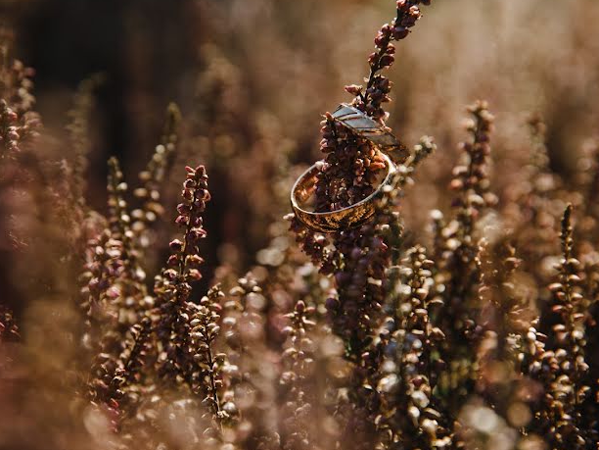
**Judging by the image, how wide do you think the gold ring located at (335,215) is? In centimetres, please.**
1.9 cm.

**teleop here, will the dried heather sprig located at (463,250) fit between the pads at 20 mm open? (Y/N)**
Y.

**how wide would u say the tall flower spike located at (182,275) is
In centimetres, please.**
0.8 cm.

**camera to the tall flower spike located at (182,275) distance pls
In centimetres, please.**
16.9 cm.

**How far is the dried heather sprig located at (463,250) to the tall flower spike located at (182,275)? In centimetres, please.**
5.6 cm.

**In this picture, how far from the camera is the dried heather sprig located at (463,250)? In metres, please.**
0.150 m.

